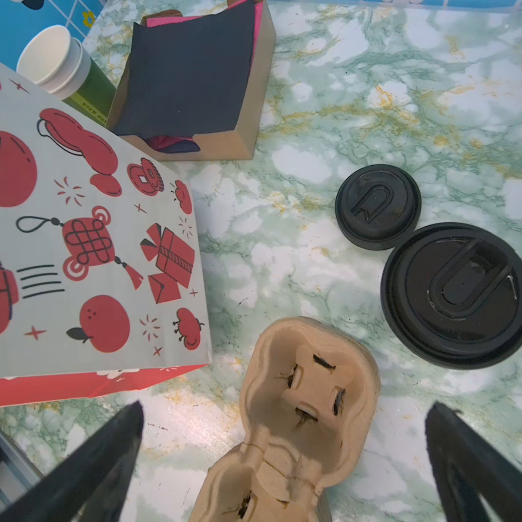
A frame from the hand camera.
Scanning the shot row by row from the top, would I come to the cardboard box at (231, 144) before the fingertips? Yes.
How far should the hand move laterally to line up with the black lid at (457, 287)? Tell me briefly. Probably 10.9 cm right.
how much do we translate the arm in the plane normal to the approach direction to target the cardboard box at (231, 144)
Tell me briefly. 5.9 cm left and 4.1 cm up, then it's aligned.
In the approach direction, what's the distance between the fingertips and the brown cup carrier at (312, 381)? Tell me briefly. 13.0 cm more.
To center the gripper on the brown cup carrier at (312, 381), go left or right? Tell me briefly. Hmm, right.
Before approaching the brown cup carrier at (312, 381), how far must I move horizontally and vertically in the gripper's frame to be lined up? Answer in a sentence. To line the gripper up with the brown cup carrier at (312, 381) in its own frame, it should move 3.3 cm right and 12.9 cm down.
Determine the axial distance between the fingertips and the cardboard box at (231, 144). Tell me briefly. Around 32.7 cm forward.
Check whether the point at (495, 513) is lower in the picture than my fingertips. Yes.
